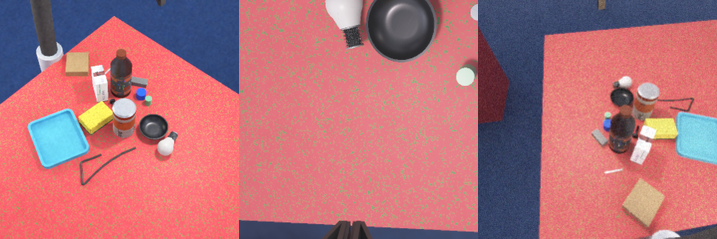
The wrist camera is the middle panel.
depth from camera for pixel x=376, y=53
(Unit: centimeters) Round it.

57

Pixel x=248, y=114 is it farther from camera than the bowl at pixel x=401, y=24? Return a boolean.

true

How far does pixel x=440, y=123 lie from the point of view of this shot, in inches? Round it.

22

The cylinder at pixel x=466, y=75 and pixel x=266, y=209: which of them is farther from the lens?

pixel x=266, y=209

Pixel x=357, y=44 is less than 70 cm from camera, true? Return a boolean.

true

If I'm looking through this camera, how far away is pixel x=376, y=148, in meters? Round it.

0.60

